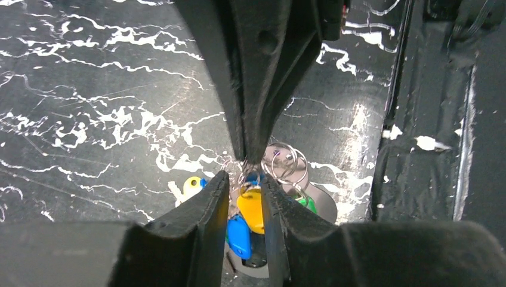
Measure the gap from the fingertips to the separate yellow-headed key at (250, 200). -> Around 0.019 metres, I'd say.
